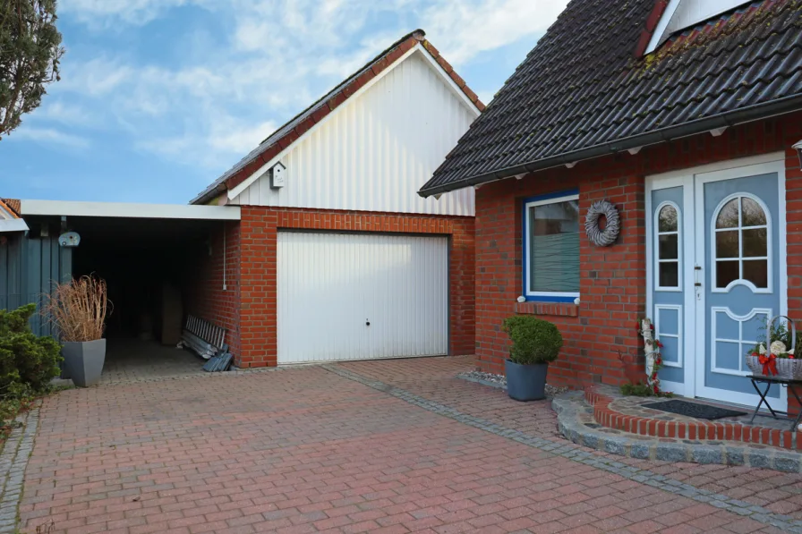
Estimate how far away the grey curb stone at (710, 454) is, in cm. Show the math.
Edges: (690, 461), (726, 462)
Physical span ≈ 27.1 cm
Span in pixels = √((726 - 690)² + (462 - 461)²) = 36 px
Focal length ≈ 630 px
Depth = focal length × physical span / span in pixels = 630 × 27.1 / 36 = 474.2 cm
